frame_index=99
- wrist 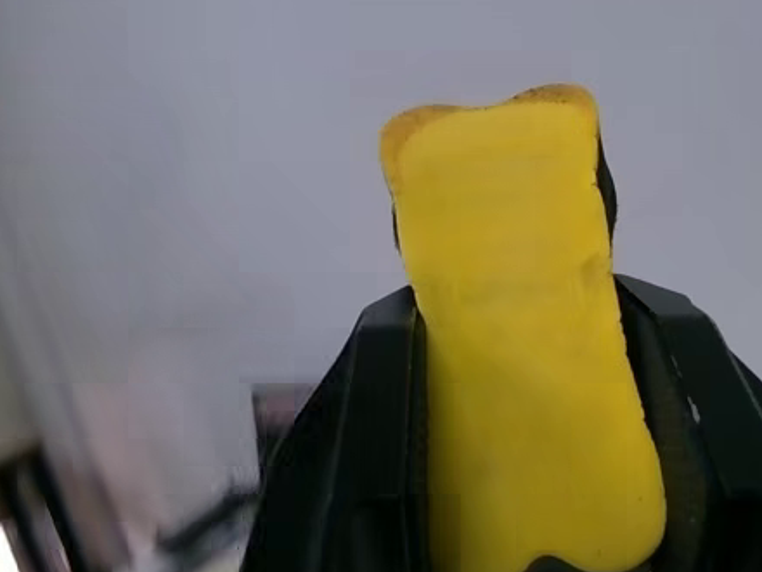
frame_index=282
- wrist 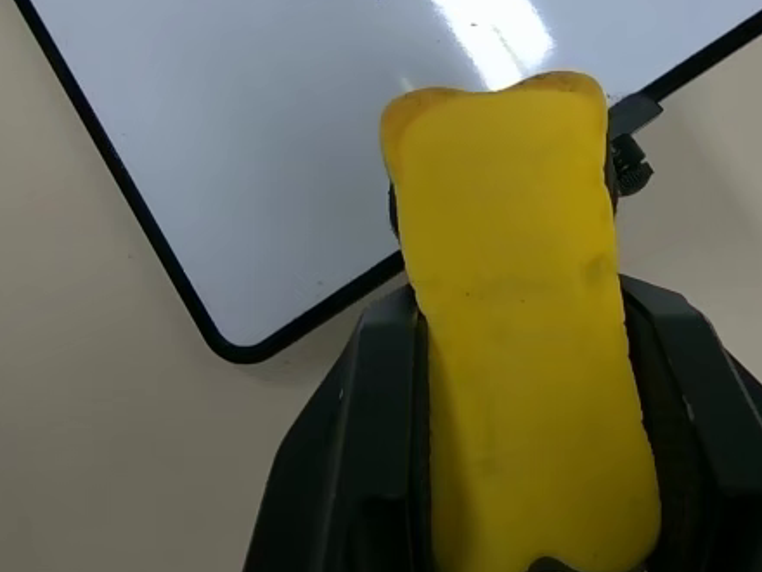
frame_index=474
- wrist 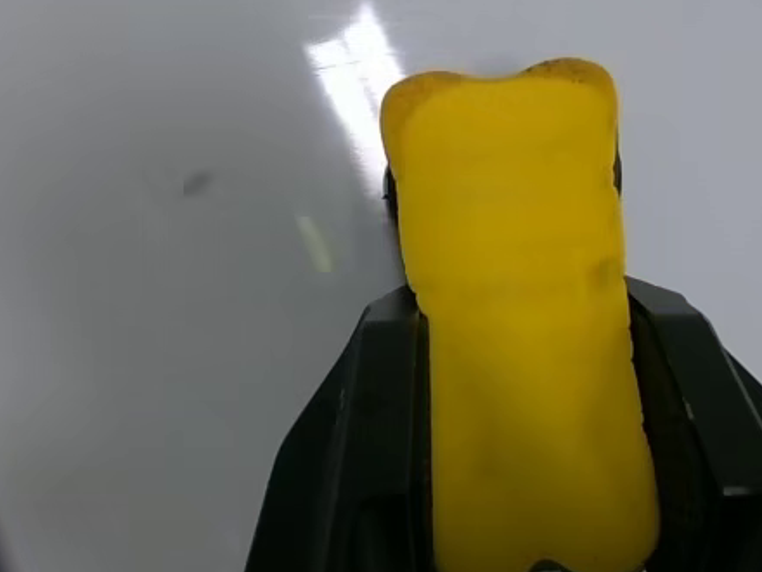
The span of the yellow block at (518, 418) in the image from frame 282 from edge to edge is 2 centimetres.
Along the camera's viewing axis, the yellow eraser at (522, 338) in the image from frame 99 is 8 centimetres out.
